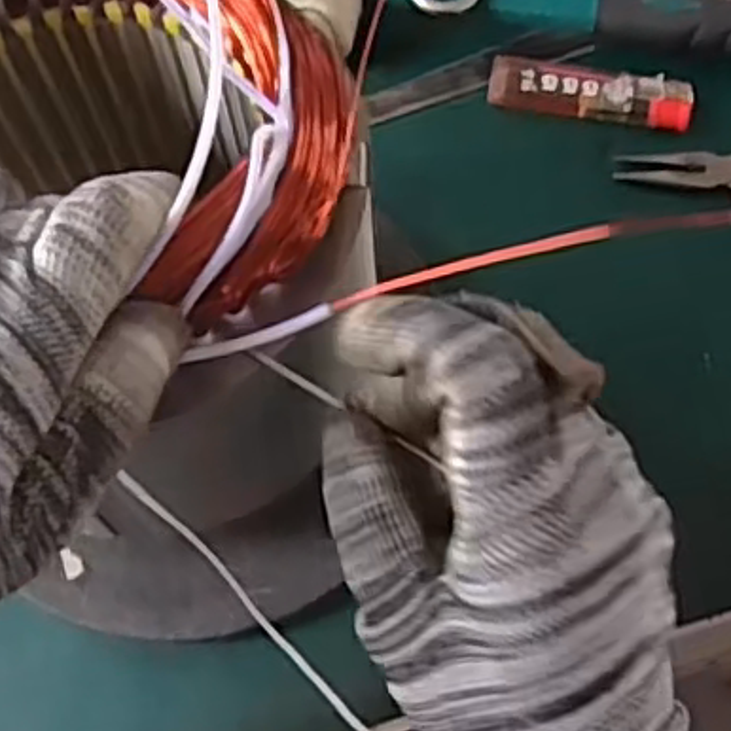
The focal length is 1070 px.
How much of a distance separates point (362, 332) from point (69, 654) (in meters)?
0.206

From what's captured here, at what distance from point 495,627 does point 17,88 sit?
0.216 meters

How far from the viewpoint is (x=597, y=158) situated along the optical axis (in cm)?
45.7

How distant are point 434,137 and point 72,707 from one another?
0.878 feet

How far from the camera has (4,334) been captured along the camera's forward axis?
0.213m

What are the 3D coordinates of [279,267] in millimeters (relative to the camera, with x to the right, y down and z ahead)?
(-21, -24, 266)

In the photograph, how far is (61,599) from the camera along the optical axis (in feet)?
1.244

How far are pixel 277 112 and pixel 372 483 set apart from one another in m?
0.094

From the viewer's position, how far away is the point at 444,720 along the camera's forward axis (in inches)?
9.47

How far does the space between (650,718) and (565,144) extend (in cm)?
28.4

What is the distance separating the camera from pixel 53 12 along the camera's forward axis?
31.6 centimetres

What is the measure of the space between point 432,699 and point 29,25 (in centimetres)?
22.3

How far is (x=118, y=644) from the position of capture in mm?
376

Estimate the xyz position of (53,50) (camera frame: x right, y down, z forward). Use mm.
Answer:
(-94, -95, 323)

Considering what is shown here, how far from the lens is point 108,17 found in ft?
1.041

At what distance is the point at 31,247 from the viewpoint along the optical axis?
0.227 m

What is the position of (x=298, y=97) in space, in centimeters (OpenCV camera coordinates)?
(-1.7, -6.8, 27.2)

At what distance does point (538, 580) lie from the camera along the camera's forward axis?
21.7cm
